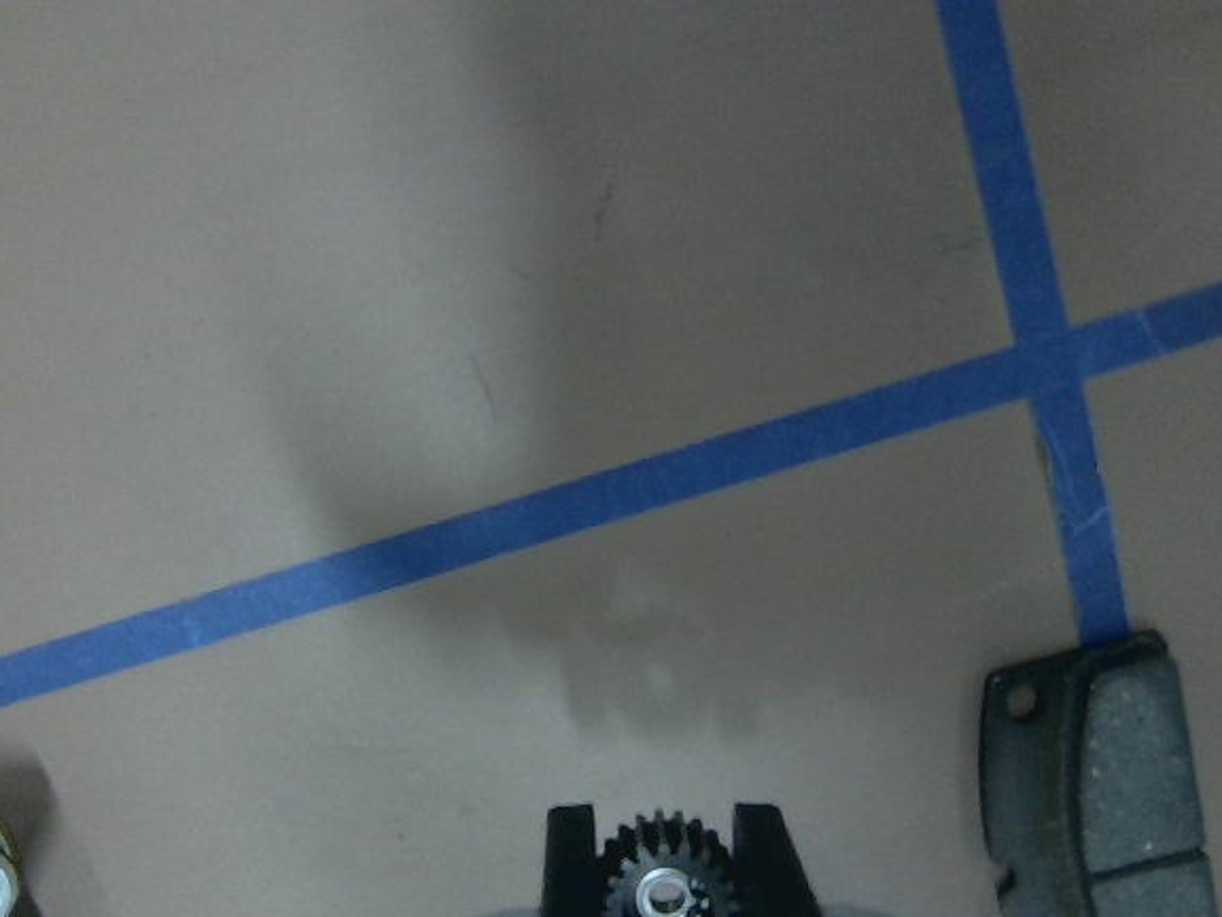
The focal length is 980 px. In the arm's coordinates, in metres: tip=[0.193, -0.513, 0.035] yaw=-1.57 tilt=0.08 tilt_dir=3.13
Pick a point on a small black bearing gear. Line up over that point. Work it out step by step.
Small black bearing gear: pixel (662, 909)
Going straight down, the gripper lands at: (663, 866)
Offset right in the picture ≈ -0.001 m
Offset up in the picture ≈ -0.003 m
Picture right, in the arm's axes = (cos(yaw), sin(yaw)) = (cos(-1.57), sin(-1.57)) = (0.001, -1.000)
Picture up, in the arm's axes = (-sin(yaw), cos(yaw)) = (1.000, 0.001)
Move = offset right * picture right + offset up * picture up = -0.001 * (0.001, -1.000) + (-0.003) * (1.000, 0.001) = (-0.003, 0.001) m
Goal = tip + move = (0.193, -0.513) + (-0.003, 0.001) = (0.190, -0.512) m
Distance to move = sqrt((-0.003)^2 + 0.001^2) = 0.003 m
Already lined up (within 0.02 m)? 0.003 < 0.02, so yes
